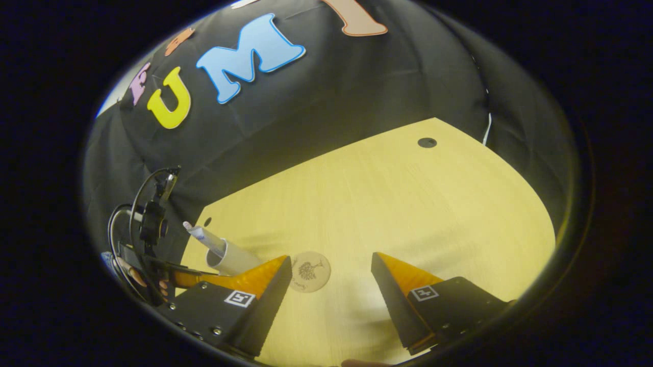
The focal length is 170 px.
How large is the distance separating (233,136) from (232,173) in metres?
0.19

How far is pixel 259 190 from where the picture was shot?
57.4 centimetres

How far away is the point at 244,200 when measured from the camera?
572 millimetres

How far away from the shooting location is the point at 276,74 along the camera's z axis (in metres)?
0.36

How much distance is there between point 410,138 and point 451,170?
7.63 inches

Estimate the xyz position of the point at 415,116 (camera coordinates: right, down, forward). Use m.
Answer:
(0.304, -0.278, 0.460)

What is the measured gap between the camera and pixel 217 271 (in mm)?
322

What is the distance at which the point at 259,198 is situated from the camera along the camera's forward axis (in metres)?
0.53

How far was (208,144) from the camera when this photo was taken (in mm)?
529

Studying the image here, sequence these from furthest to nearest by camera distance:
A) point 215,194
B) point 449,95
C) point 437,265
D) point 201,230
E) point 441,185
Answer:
point 215,194 > point 449,95 > point 441,185 > point 201,230 > point 437,265

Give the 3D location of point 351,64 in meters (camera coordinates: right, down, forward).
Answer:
(0.069, -0.407, 0.343)

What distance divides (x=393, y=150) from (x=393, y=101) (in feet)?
0.66

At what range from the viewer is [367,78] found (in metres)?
0.38

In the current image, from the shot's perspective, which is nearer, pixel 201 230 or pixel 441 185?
pixel 201 230

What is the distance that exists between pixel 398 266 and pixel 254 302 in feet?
0.35

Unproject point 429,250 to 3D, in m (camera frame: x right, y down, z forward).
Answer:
(0.153, 0.106, 0.196)

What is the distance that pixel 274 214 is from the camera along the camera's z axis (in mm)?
423

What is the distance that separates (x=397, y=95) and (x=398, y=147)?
207mm

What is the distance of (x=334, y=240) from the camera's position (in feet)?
0.94

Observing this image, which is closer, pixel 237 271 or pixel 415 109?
pixel 237 271

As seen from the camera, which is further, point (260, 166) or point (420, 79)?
point (260, 166)

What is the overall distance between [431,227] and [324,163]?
37.6 cm

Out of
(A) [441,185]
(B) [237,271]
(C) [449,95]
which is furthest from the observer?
(C) [449,95]
